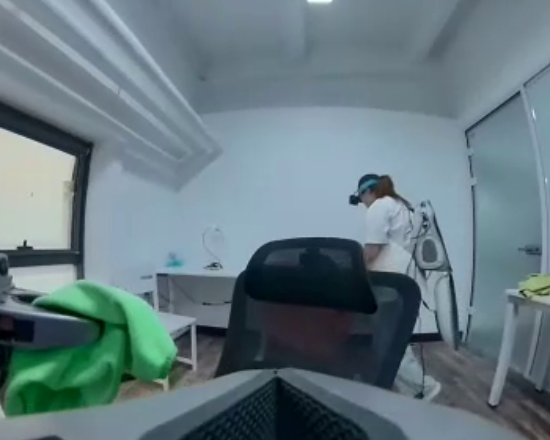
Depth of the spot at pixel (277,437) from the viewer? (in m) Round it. The depth is 0.08 meters.
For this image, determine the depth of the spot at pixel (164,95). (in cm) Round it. 159 centimeters.
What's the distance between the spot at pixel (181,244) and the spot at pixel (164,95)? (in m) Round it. About 1.49 meters apart.
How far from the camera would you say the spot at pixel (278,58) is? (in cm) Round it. I'd estimate 264 centimeters.
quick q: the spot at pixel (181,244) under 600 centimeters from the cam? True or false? true
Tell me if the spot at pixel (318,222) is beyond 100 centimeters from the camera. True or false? true
